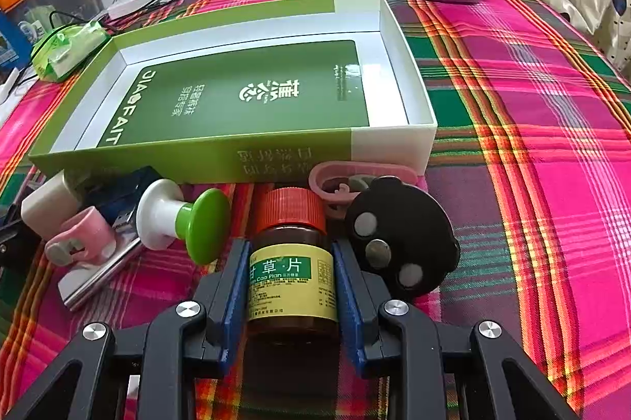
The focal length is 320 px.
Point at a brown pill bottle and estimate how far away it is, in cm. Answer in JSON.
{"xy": [291, 298], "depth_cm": 9.0}
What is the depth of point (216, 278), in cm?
9.4
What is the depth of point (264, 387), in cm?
9.8
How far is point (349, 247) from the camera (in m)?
0.11
